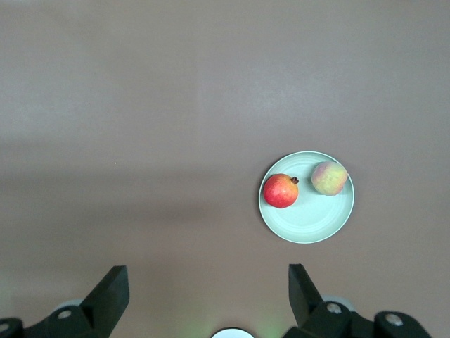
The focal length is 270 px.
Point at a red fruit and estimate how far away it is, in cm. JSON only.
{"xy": [280, 191], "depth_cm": 60.0}
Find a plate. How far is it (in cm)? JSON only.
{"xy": [316, 216], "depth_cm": 66.7}
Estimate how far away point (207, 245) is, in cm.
69.7
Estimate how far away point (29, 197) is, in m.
0.696
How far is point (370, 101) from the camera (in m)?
0.628
